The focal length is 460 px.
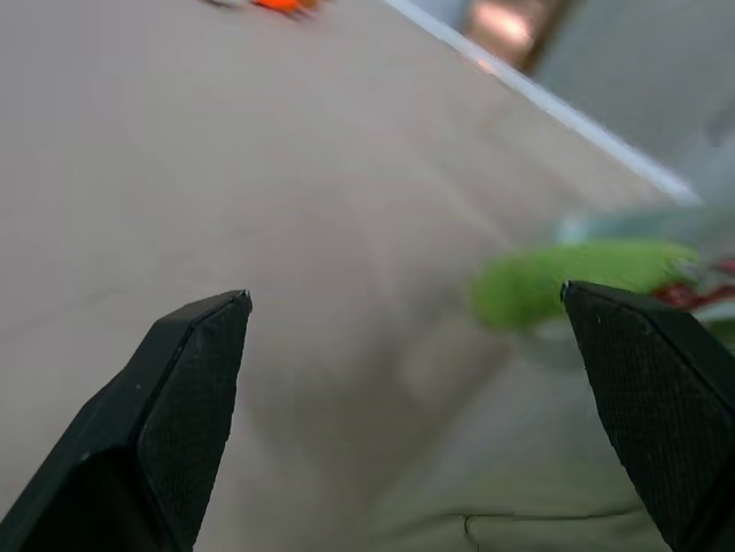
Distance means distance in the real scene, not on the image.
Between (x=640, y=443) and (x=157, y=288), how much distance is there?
19.8 cm

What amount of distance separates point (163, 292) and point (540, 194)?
1.166ft

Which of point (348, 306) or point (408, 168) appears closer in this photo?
point (348, 306)

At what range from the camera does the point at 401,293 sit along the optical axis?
0.873 feet

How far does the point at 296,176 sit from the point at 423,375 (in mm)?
163

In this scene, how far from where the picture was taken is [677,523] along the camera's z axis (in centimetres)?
6.6

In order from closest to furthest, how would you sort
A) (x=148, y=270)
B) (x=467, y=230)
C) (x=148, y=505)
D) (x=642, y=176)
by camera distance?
(x=148, y=505)
(x=148, y=270)
(x=467, y=230)
(x=642, y=176)

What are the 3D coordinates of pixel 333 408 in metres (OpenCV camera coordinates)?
(-0.016, 0.058, 0.198)

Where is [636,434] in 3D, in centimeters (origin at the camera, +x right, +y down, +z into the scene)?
(4.5, 2.7, 7.6)

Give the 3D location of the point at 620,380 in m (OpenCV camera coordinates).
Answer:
(0.045, 0.019, 0.081)

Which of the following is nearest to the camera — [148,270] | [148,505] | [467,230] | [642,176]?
[148,505]

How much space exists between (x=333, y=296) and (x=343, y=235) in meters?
0.053

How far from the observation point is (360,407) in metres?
0.204

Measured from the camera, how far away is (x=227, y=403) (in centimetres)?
8.8

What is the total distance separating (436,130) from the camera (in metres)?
0.446

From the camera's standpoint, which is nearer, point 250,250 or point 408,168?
point 250,250

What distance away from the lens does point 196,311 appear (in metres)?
0.084

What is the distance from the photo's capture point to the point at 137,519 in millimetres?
61

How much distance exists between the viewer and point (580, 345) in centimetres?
9.7

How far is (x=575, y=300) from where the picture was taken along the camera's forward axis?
9.9cm

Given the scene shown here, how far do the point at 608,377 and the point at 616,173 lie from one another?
0.575 m

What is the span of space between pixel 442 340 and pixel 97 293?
0.171m

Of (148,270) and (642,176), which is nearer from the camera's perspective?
(148,270)
